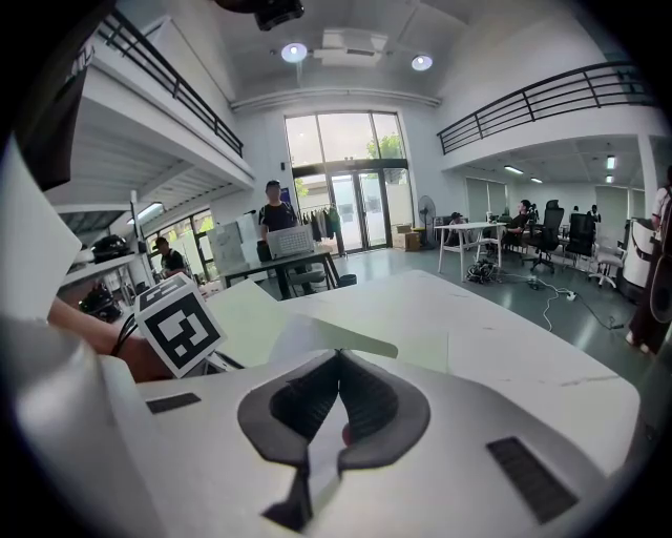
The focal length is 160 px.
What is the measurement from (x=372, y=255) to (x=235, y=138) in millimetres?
5945

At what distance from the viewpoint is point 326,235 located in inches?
201.98

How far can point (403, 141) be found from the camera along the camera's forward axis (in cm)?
495.3

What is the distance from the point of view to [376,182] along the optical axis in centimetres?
545.9

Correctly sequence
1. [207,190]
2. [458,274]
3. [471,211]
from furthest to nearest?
[471,211]
[207,190]
[458,274]

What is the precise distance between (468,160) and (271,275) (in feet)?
25.782

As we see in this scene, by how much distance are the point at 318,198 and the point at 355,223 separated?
5.259ft

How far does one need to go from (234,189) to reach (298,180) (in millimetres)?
2217

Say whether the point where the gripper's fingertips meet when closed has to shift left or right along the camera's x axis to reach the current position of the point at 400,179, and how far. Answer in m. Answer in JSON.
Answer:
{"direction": "right", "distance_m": 2.341}

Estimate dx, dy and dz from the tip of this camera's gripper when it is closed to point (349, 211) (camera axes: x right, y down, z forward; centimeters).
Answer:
(32.8, -212.2, 549.9)

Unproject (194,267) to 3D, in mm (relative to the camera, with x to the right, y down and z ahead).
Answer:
(-5763, -47, 5024)

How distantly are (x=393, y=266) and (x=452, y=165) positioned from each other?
496.9cm

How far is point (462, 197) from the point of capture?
5.532 meters

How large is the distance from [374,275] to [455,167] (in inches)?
224.24

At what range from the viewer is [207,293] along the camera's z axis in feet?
14.681

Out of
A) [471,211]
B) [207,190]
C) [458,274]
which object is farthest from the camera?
[471,211]

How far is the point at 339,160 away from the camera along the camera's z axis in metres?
4.927

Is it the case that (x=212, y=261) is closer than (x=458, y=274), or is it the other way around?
(x=458, y=274)

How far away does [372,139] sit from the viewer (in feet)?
16.149

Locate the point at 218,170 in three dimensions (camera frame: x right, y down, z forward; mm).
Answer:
(-2720, -2194, 2726)

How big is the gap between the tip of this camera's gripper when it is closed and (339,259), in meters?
5.541

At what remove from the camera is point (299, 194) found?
510.8 cm

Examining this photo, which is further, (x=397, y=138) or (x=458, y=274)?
(x=397, y=138)

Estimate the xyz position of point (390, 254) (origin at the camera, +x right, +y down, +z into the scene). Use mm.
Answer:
(1608, -446, 5014)

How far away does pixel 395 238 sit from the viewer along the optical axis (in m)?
5.704
